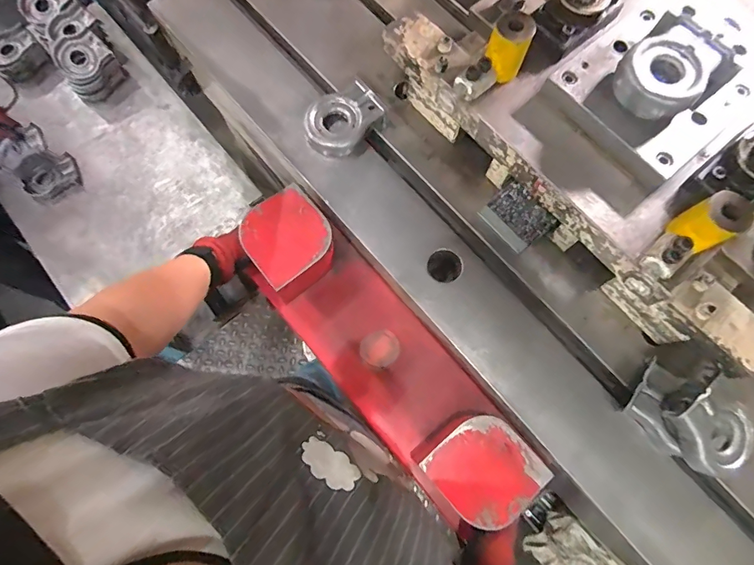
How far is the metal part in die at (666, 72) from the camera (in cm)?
53.1
